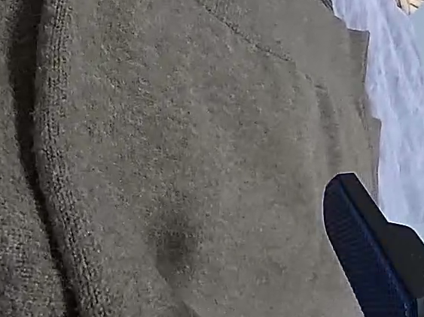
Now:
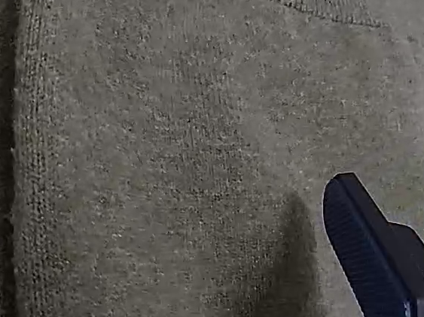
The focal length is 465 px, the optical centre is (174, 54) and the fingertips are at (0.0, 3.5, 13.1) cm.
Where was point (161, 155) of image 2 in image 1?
[140, 111]
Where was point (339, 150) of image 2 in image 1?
[251, 147]
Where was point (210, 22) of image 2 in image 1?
[175, 23]
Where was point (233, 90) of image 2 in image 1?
[188, 80]
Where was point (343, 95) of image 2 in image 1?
[260, 105]
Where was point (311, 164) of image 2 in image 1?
[231, 153]
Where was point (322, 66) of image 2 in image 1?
[248, 79]
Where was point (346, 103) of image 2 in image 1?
[261, 111]
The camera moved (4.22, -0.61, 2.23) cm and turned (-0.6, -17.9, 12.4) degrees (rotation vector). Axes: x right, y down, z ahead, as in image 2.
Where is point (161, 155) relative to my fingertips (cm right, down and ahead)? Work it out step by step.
In image 1: (140, 111)
Lens distortion: small
Without the rotation = (140, 111) rotated by (0.6, 17.9, -12.4) degrees = (299, 98)
Shift in x = 299 - 161 = 138 px
Pixels from centre = 299 - 174 = 125 px
Depth = (focal length * move right - pixels from centre * move ahead) / shift = (465 * 4.22 - 125 * 2.23) / 138 = (1962.3 - 278.75) / 138 = 1683.55 / 138 = 12.2 cm
Right of the camera = (x - centre x) * depth / focal length = (161 - 174) * 12.2 / 465 = -0.3 cm
Down from the camera = (y - centre y) * depth / focal length = (155 - 54) * 12.2 / 465 = 2.6 cm
Offset = (right, down, depth) - fingertips = (-0.3, 2.6, 12.2) - (0.0, 3.5, 13.1) = (-0.3, -0.9, -0.9) cm
Would closing now pinch that exact spot? yes
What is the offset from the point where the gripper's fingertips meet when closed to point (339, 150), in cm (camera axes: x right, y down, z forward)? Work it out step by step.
In image 1: (251, 147)
Lens distortion: large, but it mostly cancels out here
Without the rotation = (251, 147) rotated by (0.6, 17.9, -12.4) degrees = (433, 115)
Shift in x = 433 - 339 = 94 px
Pixels from centre = 433 - 174 = 259 px
Depth = (focal length * move right - pixels from centre * move ahead) / shift = (465 * 4.22 - 259 * 2.23) / 94 = (1962.3 - 577.57) / 94 = 1384.73 / 94 = 14.7 cm
Right of the camera ~ 5.5 cm
Down from the camera ~ 3.2 cm
Offset = (right, down, depth) - fingertips = (5.5, 3.2, 14.7) - (0.0, 3.5, 13.1) = (5.5, -0.3, 1.6) cm
Would closing now pinch that exact spot? no
